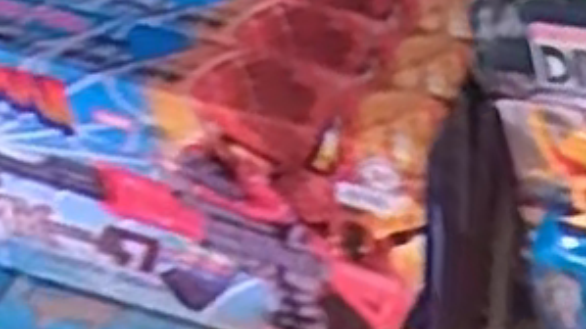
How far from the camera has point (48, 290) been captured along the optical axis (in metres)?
0.86

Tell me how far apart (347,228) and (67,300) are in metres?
0.25

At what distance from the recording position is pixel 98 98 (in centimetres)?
70.7

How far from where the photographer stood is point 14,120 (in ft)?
2.44

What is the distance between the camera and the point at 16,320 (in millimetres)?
853

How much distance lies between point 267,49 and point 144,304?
0.21 metres

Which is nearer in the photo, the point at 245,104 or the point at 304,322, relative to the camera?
the point at 245,104

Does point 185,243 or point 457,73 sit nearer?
point 457,73

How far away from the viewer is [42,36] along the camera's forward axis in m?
0.72

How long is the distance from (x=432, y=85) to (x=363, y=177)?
0.06 m

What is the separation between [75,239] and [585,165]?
33.6 cm

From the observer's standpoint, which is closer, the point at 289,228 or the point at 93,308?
the point at 289,228

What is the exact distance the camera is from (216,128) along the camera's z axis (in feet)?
2.23

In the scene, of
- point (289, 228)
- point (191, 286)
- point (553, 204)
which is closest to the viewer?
point (553, 204)

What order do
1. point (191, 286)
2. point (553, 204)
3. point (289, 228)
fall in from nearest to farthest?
point (553, 204) < point (289, 228) < point (191, 286)

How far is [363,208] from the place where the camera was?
674mm

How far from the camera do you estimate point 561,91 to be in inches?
24.32

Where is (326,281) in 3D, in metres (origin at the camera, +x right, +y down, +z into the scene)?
(0.019, 0.066, 0.726)

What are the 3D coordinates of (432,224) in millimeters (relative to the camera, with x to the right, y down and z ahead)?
(74, 32, 676)

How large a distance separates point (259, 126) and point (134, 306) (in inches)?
8.36

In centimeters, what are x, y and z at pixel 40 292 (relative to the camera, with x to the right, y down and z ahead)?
(-16.5, 8.4, 85.9)

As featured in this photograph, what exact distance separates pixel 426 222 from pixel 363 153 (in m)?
0.05

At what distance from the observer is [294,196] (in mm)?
686
